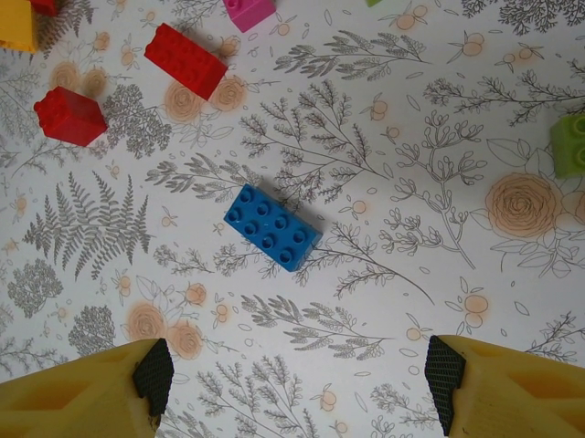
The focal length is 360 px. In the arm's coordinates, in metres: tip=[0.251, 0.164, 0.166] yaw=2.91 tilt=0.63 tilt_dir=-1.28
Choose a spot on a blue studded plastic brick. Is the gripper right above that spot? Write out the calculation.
Blue studded plastic brick: at (271, 227)
Spot straight below the gripper: (376, 292)
Offset right in the picture ≈ -0.065 m
Offset up in the picture ≈ 0.045 m
Picture right, in the arm's axes = (cos(yaw), sin(yaw)) = (cos(2.91), sin(2.91)) = (-0.973, 0.230)
Picture up, in the arm's axes = (-sin(yaw), cos(yaw)) = (-0.230, -0.973)
Move = offset right × picture right + offset up × picture up = -0.065 × (-0.973, 0.230) + 0.045 × (-0.230, -0.973) = (0.053, -0.059) m
Target = tip + move = (0.251, 0.164) + (0.053, -0.059) = (0.304, 0.105) m
Length of the move = √(0.053² + (-0.059)²) = 0.079 m
Lined up (within 0.02 m)? 0.079 ≥ 0.02, so no
